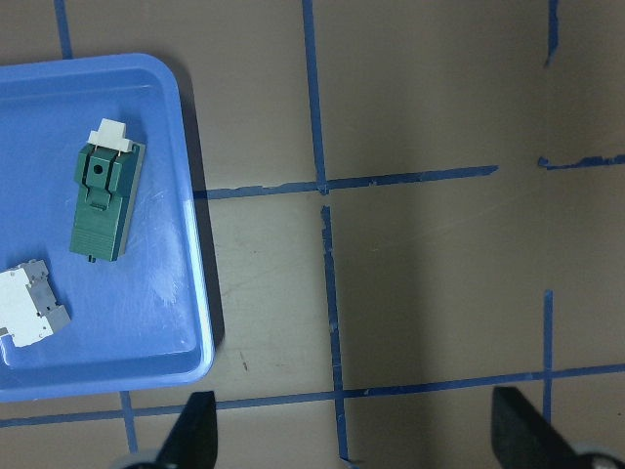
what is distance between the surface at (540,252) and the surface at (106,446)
53.7 cm
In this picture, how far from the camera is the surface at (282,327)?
50.2 cm
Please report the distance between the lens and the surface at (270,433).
52.5 cm
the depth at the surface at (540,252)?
49.6 cm
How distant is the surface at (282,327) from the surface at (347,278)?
9.0 cm
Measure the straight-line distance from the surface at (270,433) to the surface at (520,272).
33.6 cm
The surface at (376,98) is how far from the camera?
46.2 cm
